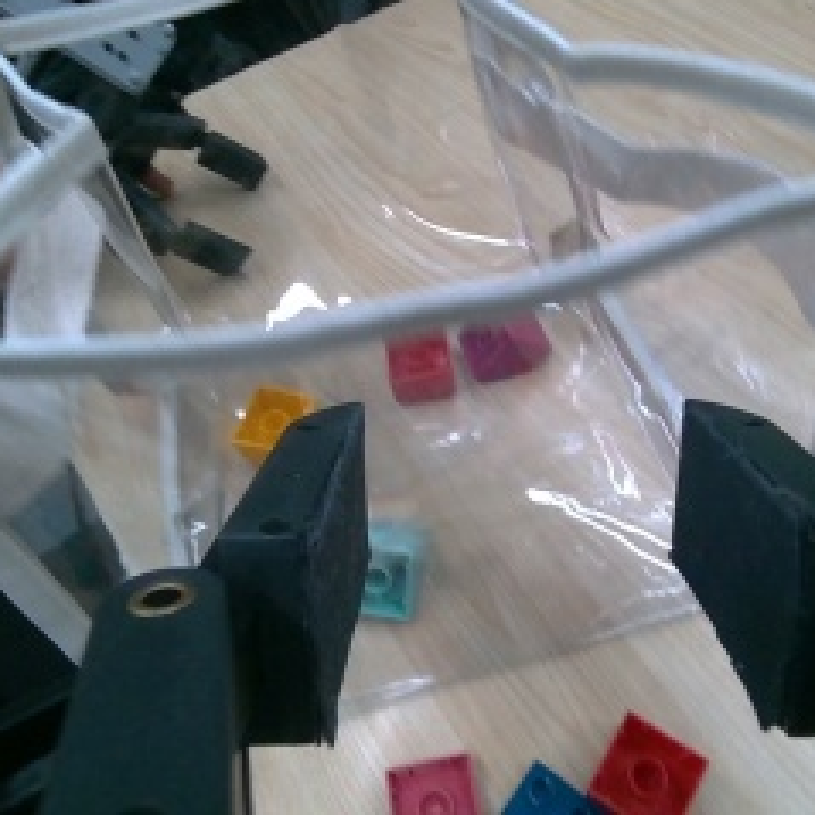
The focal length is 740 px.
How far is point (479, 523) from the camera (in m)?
0.34
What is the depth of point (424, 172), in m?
0.48
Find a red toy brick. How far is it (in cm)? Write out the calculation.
Position in the image: (421, 363)
Endpoints: (392, 374), (452, 362)
Span in the image = √((452 − 392)² + (374 − 362)²) = 61 px
Physical span ≈ 3.0 cm
Distance from the camera = focal length × physical span / span in the image = 740 × 3.0 / 61 = 36.4 cm
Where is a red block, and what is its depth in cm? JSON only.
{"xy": [646, 779], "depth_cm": 25.7}
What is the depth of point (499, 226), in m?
0.44
